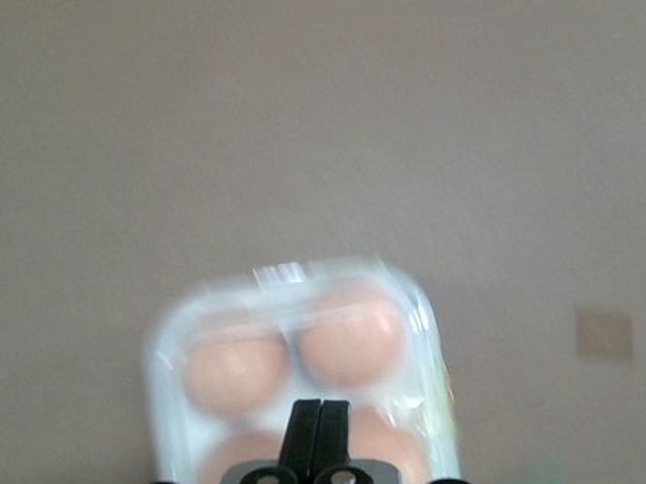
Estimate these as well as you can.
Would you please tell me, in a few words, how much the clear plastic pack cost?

Sorry, the photo can't tell me.

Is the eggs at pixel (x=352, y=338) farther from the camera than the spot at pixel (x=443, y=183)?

no

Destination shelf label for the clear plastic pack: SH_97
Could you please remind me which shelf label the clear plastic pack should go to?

The clear plastic pack should go to the shelf labelled SH_97.

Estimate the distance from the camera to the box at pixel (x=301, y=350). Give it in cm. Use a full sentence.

The distance between the lens and the box at pixel (x=301, y=350) is 23.4 cm.

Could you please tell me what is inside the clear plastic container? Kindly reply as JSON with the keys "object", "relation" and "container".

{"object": "brown eggs", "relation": "in", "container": "clear plastic container"}

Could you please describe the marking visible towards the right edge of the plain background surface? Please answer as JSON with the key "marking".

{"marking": "a tan, roughly square patch"}

